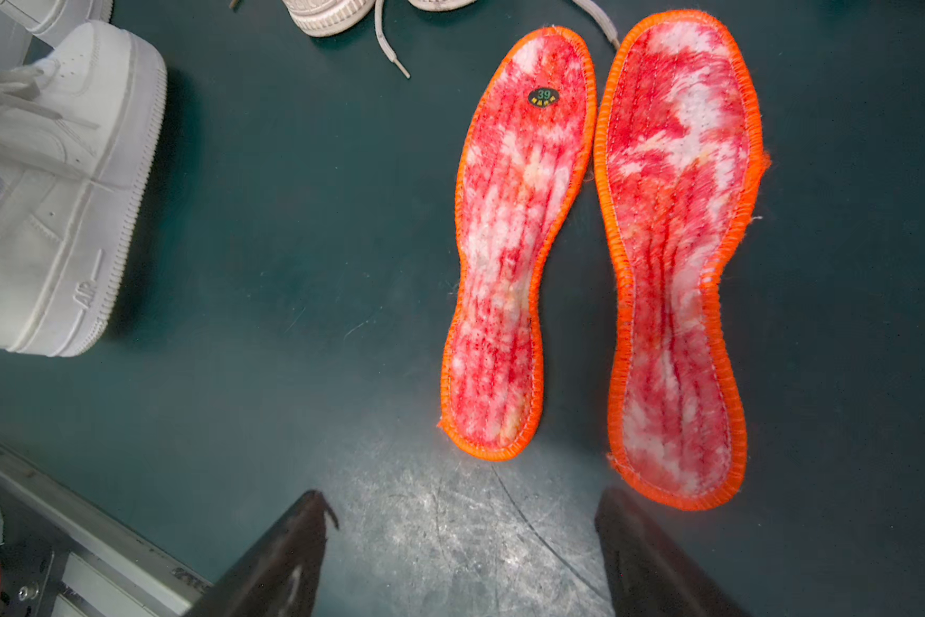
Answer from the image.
(1) For alignment with the shoe at pixel <56, 124>, what lateral step should the arm take (cm)? No need to be exact. Spell it out.
Solution: Left: twenty-nine centimetres
(2) The labelled insole at pixel <528, 148> sits on which side of the fingers, left or right?
Solution: Right
(3) how far ahead along the gripper direction is the shoe at pixel <56, 124>
(in cm) No need to be exact. Spell it out.
Solution: Twenty-two centimetres
(4) What's the camera's distance to the labelled insole at pixel <528, 148> (cm)? No need to be exact. Spell it out.
Solution: Twenty-one centimetres
